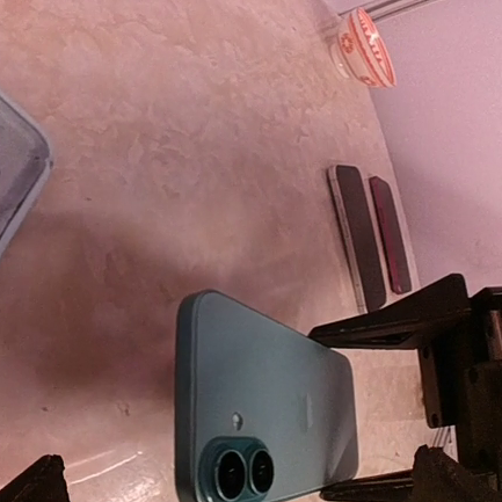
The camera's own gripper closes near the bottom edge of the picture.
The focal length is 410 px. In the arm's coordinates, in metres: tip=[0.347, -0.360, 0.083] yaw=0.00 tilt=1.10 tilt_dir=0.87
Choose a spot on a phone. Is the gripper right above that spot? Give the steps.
Phone: pixel (264, 417)
Spot straight below the gripper: (205, 474)
Error right in the image ≈ 0.036 m
Error up in the image ≈ 0.014 m
Image right, in the arm's axes = (cos(yaw), sin(yaw)) = (cos(0.00), sin(0.00)) = (1.000, 0.000)
Image up, in the arm's axes = (-sin(yaw), cos(yaw)) = (0.000, 1.000)
Move = error right × image right + error up × image up = 0.036 × (1.000, 0.000) + 0.014 × (0.000, 1.000) = (0.036, 0.014) m
Target = tip + move = (0.347, -0.360) + (0.036, 0.014) = (0.383, -0.346) m
Distance to move = √(0.036² + 0.014²) = 0.039 m
Lined up (within 0.02 m)? 0.039 ≥ 0.02, so no
